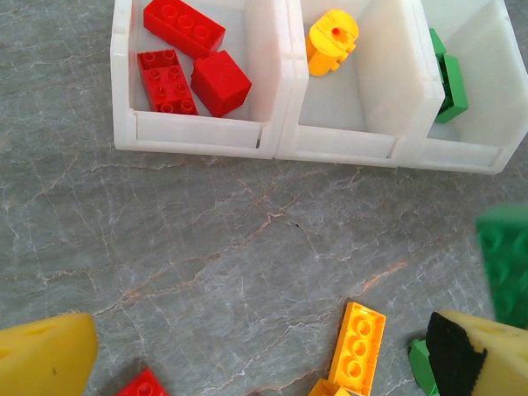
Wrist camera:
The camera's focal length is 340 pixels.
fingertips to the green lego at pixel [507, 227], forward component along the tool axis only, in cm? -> 5.8 cm.
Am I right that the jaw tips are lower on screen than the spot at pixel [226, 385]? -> No.
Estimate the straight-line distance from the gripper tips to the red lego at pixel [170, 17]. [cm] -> 28.2 cm.
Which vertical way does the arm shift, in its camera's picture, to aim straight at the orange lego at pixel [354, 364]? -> Down.
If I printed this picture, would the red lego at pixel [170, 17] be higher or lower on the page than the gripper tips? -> Higher.
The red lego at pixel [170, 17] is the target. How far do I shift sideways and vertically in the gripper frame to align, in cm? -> 7.4 cm to the left / 8.7 cm up.
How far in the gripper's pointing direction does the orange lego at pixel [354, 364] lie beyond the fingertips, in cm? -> 11.5 cm.
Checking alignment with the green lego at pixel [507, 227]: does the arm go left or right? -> Right.
